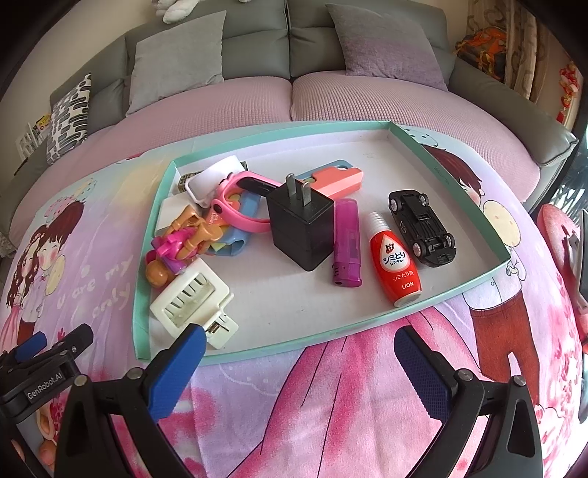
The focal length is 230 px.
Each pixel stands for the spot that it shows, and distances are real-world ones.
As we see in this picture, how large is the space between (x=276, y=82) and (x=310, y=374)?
0.809 m

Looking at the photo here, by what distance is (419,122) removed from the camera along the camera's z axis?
35.5 cm

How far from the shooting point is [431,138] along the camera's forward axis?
0.276 metres

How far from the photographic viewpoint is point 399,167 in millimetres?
231

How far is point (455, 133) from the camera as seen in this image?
1.158 ft

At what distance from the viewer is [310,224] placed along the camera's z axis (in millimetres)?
127

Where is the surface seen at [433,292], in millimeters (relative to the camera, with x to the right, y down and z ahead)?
(102, 25, 147)

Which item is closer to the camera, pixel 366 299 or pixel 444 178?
pixel 366 299

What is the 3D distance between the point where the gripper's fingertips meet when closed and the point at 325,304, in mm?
29

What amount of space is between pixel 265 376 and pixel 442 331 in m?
0.126

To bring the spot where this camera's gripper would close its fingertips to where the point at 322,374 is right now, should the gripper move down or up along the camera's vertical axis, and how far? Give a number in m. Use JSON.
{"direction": "down", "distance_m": 0.035}

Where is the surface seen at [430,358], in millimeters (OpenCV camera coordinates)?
(53, 40, 74)

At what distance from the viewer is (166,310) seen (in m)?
0.126

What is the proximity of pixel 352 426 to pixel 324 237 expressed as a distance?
0.406 feet

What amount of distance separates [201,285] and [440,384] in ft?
0.454

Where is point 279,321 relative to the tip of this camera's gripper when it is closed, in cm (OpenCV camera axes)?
(-1.4, 0.5, 1.9)

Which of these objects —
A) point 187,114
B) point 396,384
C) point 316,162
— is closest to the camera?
point 396,384

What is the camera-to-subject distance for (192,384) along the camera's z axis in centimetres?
12.6

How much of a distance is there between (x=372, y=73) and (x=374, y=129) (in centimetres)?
52.5

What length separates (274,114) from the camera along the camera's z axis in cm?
39.1

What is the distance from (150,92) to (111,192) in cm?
59.8

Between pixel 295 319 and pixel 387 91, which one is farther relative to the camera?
pixel 387 91

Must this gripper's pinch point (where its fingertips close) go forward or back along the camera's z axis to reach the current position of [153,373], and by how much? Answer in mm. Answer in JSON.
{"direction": "back", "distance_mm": 64}

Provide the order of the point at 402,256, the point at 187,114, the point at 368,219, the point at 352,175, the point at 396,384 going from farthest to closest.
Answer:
the point at 187,114 → the point at 352,175 → the point at 368,219 → the point at 402,256 → the point at 396,384

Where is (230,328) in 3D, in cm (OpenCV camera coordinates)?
(-4.5, 4.6, 14.1)

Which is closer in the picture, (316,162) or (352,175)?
(352,175)

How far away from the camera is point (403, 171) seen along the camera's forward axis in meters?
0.226
